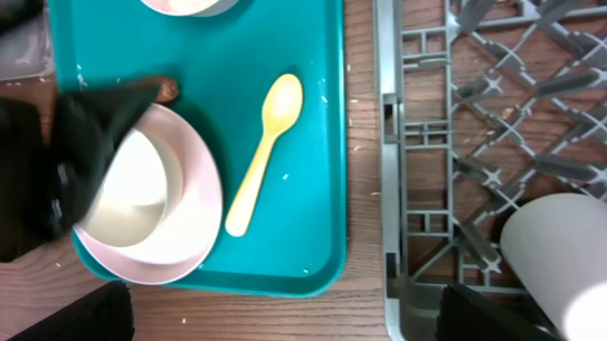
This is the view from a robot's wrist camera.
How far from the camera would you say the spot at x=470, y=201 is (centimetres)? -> 30.2 centimetres.
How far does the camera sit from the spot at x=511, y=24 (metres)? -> 0.270 metres.
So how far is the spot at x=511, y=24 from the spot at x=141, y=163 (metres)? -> 0.349 metres.
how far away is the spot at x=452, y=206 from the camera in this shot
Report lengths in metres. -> 0.295 metres.
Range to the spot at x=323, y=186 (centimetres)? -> 33.0 centimetres.
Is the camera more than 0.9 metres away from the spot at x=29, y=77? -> No.
